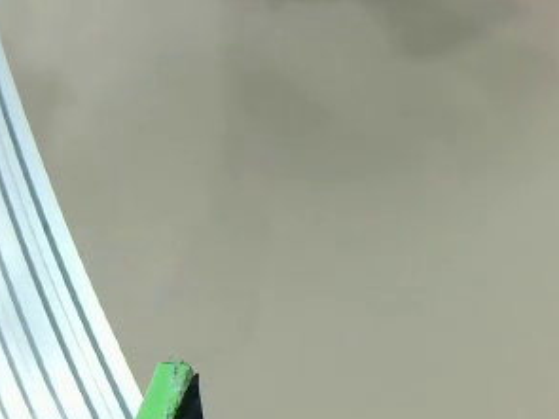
Find the real distance, not the image one, between the spot at pixel (478, 347) and the spot at pixel (554, 171). Tell me briefly.
Looks like 4.8 inches.
Which has the larger distance to the camera, the spot at pixel (478, 347) or the spot at pixel (67, 84)? Tell me briefly.
The spot at pixel (67, 84) is more distant.
The spot at pixel (61, 40) and the spot at pixel (326, 347): which of them is farther from the lens? Tell me briefly.
I think the spot at pixel (61, 40).
What's the z-distance of the spot at pixel (554, 61) from the camera? Tell me briefly.
17.0 inches, roughly.
How far from the camera would you say the spot at pixel (103, 139) is? Tell me briefly.
I'd say 19.1 inches.
Checking: how far is the spot at pixel (61, 40) from the spot at pixel (103, 139)? Tell me briefly.
Looks like 3.8 inches.
What's the z-distance of the spot at pixel (554, 171) from the camera? Tell me briefly.
Roughly 16.3 inches.
